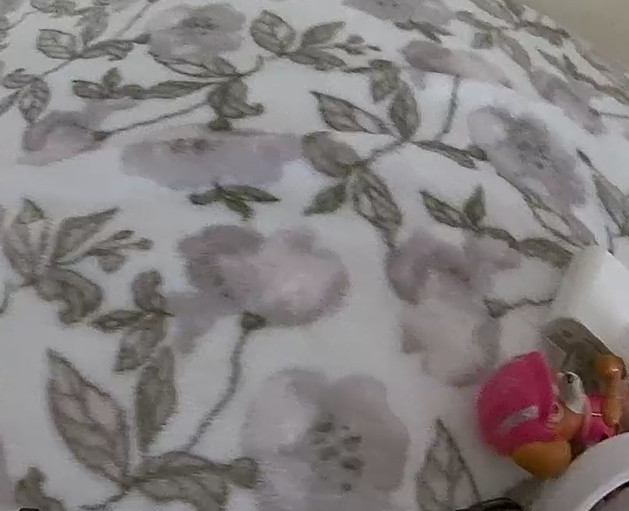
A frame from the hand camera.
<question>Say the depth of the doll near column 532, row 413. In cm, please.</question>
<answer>14.0 cm</answer>
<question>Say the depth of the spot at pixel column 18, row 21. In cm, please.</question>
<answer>29.7 cm</answer>
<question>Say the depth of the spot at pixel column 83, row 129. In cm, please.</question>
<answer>23.2 cm</answer>
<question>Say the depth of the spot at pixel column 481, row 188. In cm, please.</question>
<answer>22.0 cm</answer>
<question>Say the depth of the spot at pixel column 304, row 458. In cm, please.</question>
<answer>15.8 cm</answer>
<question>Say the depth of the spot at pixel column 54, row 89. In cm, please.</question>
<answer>24.9 cm</answer>
